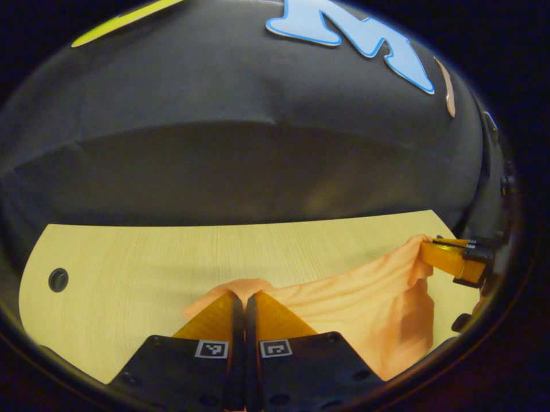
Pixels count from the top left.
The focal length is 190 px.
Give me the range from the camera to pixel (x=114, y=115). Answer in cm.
About 15.8 centimeters.
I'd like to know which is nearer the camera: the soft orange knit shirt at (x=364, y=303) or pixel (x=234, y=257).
The soft orange knit shirt at (x=364, y=303).
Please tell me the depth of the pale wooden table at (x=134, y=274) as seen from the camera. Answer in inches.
About 7.5 inches.
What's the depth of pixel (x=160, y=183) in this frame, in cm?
About 25.0 centimeters.
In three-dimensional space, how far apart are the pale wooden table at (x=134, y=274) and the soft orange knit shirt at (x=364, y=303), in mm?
About 332 millimeters.
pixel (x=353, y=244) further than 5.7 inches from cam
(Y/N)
Y.
